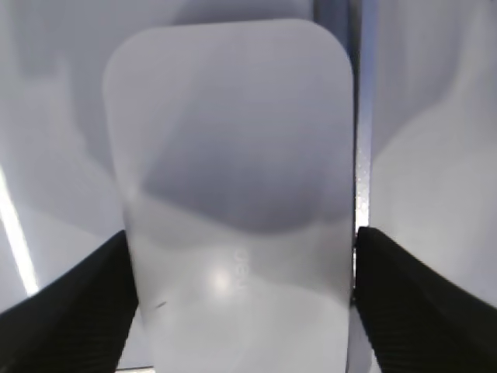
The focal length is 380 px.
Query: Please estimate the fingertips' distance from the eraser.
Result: 2.8 cm.
